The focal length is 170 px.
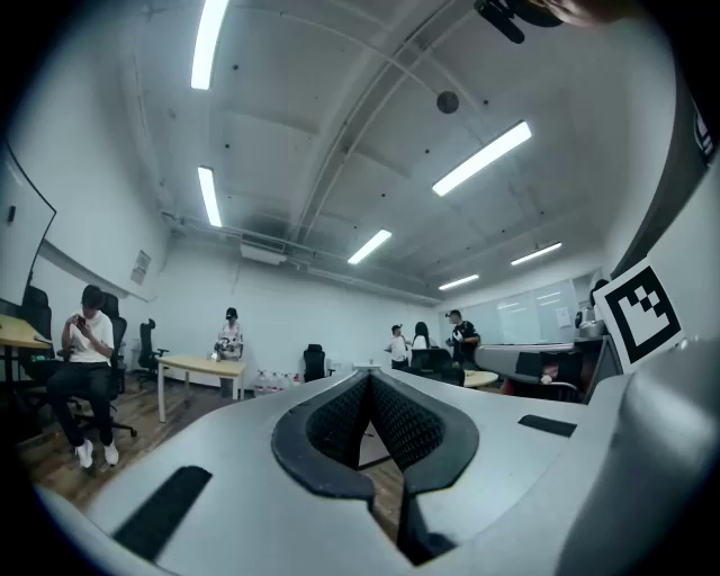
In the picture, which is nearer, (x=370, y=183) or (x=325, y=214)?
(x=370, y=183)

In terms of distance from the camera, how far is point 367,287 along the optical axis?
189.43 inches

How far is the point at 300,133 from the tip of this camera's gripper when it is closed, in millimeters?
2699

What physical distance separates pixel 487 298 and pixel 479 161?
4693 mm

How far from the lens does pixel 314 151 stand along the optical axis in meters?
1.86

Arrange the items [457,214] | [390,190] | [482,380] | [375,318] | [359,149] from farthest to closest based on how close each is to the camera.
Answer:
[375,318] > [457,214] > [390,190] > [359,149] > [482,380]

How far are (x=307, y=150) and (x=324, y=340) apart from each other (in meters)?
3.81

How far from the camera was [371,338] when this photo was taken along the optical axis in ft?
15.36

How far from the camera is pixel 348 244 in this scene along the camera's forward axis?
436.4 cm

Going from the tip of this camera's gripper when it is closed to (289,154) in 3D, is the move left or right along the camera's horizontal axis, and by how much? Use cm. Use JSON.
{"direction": "left", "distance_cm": 109.2}

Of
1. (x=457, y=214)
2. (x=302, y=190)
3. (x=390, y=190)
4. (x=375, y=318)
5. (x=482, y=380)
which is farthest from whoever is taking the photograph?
(x=375, y=318)

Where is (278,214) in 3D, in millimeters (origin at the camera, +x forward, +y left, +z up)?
(3032, 1751, 1448)

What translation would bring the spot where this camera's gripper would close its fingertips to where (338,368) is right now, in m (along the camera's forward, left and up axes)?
(3.580, 0.661, -1.836)

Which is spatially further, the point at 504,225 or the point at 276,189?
the point at 504,225

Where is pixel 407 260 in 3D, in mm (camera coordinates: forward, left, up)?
(5215, -1296, 826)

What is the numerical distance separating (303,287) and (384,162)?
3.22m

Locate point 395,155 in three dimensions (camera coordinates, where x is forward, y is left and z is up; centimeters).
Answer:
(215.4, -43.1, 195.2)

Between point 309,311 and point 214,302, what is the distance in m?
2.16

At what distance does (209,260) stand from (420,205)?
4.69 m

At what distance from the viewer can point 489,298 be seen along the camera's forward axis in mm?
4714

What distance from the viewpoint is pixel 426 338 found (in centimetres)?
290.0

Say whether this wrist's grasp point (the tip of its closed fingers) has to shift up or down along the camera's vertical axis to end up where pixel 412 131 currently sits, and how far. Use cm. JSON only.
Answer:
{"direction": "up", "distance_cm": 213.8}

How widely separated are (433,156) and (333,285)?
11.958ft

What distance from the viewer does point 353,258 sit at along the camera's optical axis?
342.4cm

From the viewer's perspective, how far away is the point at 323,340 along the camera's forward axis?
3.96 m

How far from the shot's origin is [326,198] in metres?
2.92
